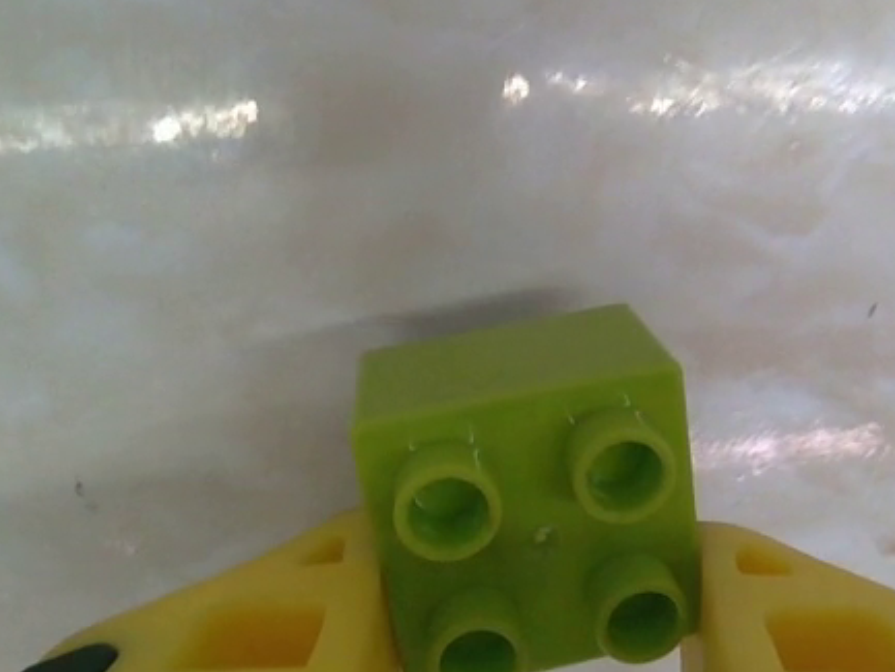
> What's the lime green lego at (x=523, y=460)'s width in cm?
3.1cm.
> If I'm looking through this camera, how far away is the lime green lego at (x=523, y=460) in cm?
7.7cm.
